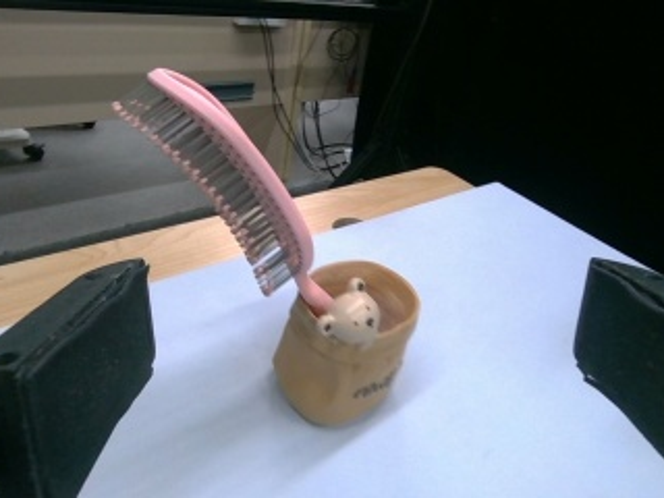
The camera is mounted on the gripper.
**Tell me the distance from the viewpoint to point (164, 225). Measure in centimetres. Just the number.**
145.5

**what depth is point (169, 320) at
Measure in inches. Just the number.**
13.1

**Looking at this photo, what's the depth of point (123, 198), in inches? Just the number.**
60.4

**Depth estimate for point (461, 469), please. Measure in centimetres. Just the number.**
28.0

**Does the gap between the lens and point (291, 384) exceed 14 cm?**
yes

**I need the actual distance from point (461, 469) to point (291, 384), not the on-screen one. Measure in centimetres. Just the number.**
11.7

